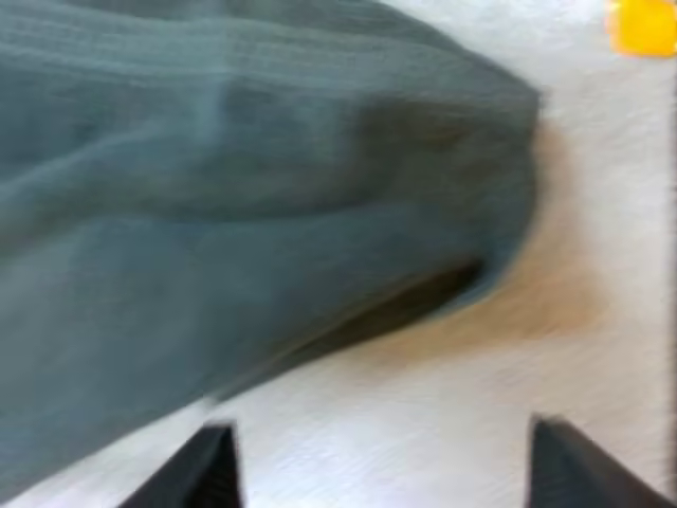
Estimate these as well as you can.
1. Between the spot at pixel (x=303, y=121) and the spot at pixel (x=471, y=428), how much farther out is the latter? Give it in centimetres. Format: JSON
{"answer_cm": 8.9}
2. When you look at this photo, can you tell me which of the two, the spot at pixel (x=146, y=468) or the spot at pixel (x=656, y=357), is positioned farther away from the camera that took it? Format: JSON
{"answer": "spot at pixel (x=656, y=357)"}
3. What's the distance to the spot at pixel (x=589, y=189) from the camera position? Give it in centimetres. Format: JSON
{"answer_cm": 28.8}
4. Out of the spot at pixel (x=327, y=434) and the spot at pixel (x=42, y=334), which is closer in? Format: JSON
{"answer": "spot at pixel (x=42, y=334)"}
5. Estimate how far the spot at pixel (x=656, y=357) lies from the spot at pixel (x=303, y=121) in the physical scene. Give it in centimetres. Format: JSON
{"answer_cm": 20.3}
